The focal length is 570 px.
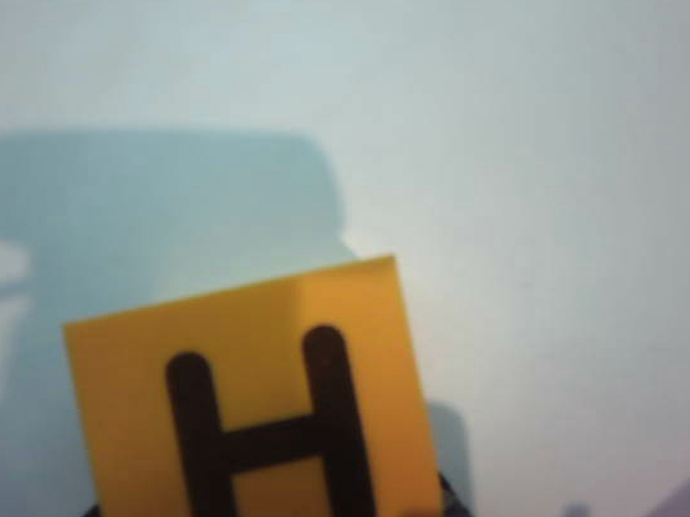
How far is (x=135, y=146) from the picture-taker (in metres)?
0.136

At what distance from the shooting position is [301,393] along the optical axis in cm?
8.4

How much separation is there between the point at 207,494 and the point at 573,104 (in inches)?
4.64

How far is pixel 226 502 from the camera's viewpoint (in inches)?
3.28

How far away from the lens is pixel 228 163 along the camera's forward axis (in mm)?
136

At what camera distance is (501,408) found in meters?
0.137

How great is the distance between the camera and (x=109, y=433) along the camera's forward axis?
8.2cm

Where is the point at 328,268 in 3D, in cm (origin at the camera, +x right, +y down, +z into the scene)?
(-0.2, 0.2, 8.5)

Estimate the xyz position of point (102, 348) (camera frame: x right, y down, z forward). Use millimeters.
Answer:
(-35, 13, 83)

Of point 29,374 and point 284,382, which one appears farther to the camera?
point 29,374

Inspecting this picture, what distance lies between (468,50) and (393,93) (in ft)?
0.069

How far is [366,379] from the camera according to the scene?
0.280 ft

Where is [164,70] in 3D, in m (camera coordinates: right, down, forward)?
(-0.043, -0.044, 0.137)

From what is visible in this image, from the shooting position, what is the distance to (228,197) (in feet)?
0.446

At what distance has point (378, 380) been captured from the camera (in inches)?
3.36

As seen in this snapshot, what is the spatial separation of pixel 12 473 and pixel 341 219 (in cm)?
9.5

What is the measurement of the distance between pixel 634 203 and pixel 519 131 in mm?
33

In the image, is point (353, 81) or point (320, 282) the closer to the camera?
point (320, 282)

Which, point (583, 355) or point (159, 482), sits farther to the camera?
point (583, 355)

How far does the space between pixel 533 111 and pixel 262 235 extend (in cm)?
7.2
